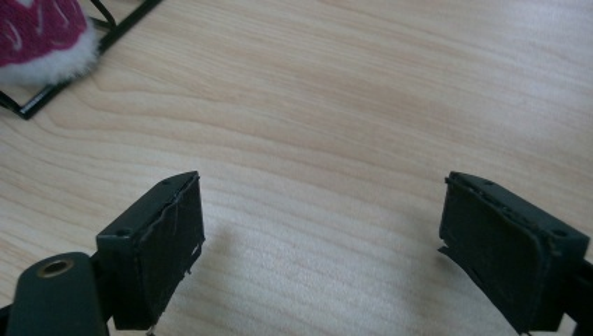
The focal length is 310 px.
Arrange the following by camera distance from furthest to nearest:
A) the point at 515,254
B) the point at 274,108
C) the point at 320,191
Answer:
the point at 274,108 > the point at 320,191 > the point at 515,254

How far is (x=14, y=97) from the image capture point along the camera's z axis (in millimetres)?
143

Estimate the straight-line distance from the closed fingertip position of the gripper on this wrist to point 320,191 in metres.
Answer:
0.005

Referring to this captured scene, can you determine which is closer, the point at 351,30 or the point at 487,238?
the point at 487,238

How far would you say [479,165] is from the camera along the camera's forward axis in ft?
0.397

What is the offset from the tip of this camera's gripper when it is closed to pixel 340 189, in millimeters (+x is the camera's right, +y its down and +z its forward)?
(8, 2, 5)

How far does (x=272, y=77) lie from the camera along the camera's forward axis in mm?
147

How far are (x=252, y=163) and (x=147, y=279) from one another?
0.067 meters

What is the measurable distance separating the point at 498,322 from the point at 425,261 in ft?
0.087

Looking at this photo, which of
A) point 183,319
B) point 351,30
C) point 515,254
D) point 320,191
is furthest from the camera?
point 351,30

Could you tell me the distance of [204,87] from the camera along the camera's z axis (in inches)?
5.68

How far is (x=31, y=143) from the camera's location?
0.425 feet

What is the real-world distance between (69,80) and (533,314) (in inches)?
7.65

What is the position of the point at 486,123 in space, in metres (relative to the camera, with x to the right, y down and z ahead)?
(0.083, -0.019, 0.131)

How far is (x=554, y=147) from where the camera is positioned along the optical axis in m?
0.125

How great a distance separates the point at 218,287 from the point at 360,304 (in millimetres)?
46

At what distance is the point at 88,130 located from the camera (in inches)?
5.22

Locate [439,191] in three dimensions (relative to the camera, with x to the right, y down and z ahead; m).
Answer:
(0.055, 0.009, 0.116)

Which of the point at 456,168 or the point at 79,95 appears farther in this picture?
the point at 79,95

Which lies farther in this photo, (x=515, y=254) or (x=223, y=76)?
(x=223, y=76)

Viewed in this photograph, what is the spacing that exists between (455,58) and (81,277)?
0.560 ft

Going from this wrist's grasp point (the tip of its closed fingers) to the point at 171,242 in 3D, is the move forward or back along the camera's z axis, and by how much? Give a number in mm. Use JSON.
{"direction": "back", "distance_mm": 40}

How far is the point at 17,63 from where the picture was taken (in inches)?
5.22

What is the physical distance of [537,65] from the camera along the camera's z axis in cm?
14.8

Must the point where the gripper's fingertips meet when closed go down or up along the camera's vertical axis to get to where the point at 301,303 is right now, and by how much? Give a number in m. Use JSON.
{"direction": "down", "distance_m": 0.037}

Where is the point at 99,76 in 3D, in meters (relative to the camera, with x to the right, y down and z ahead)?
(-0.097, -0.045, 0.149)
